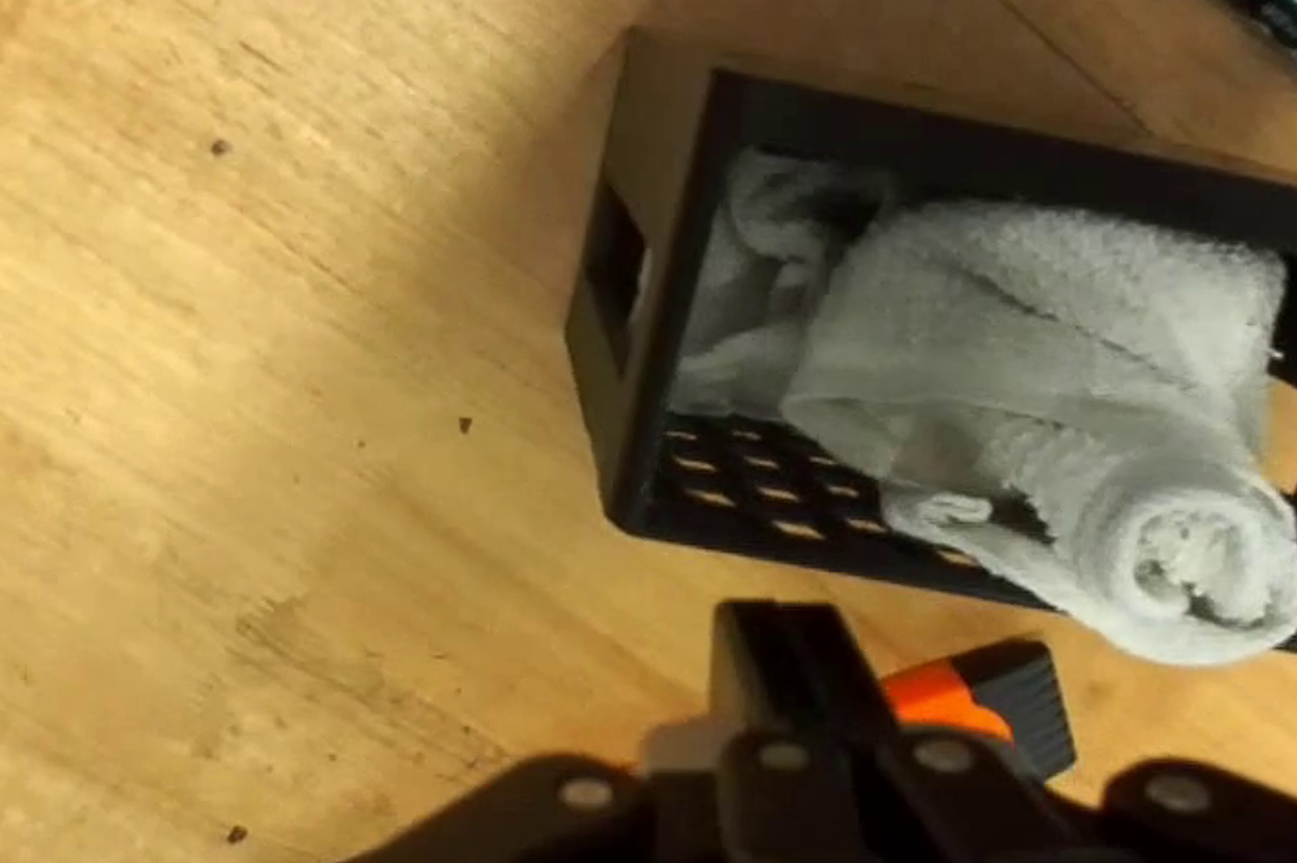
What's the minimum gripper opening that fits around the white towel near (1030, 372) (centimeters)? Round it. 8 centimeters.
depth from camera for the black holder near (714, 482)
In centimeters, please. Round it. 27 centimeters.
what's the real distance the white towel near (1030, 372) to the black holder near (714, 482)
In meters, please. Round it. 0.06 meters.
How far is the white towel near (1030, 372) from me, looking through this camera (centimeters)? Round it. 24 centimeters.
